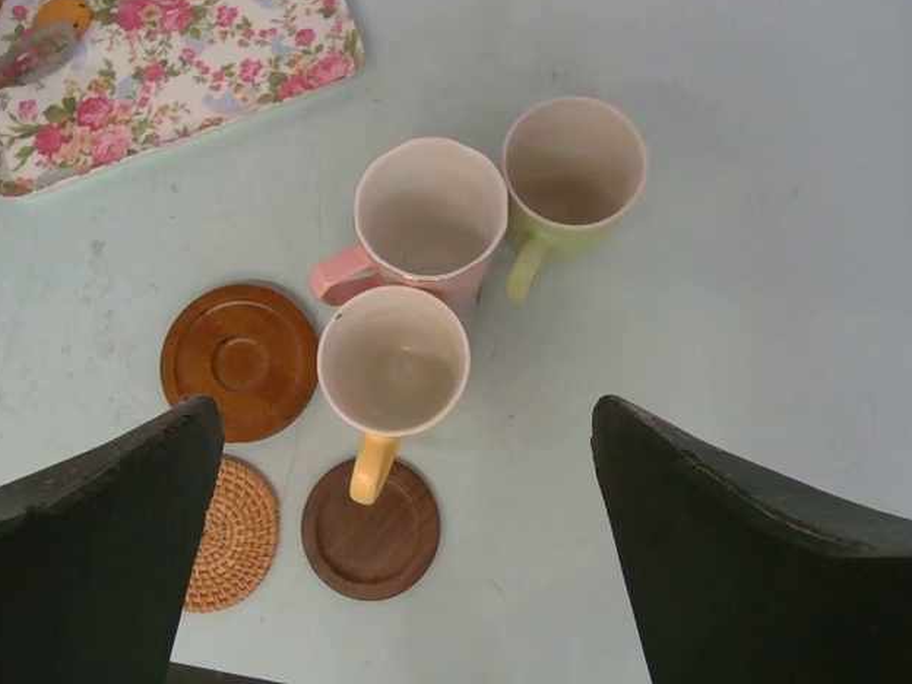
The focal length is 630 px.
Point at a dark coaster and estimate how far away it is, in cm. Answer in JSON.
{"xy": [371, 529], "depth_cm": 40.6}
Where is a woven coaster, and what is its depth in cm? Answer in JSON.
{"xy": [231, 529], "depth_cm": 41.1}
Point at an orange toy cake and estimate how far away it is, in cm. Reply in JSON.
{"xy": [62, 12], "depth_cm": 50.1}
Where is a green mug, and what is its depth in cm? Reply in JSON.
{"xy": [575, 161], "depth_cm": 38.7}
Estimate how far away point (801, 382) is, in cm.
41.7
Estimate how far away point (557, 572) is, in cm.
40.0
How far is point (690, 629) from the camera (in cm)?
9.7
